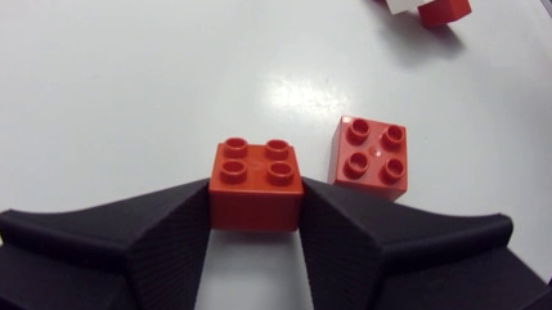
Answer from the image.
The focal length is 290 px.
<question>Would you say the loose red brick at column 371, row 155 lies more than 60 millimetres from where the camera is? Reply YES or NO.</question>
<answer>YES</answer>
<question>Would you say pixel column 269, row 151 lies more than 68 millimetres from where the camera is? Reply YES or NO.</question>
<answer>YES</answer>
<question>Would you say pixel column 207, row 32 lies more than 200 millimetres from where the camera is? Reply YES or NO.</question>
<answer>NO</answer>
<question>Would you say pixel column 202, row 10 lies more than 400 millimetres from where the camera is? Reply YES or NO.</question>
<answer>NO</answer>
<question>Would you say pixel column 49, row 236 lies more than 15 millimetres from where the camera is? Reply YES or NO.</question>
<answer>YES</answer>
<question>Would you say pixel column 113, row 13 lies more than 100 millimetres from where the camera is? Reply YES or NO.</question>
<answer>YES</answer>
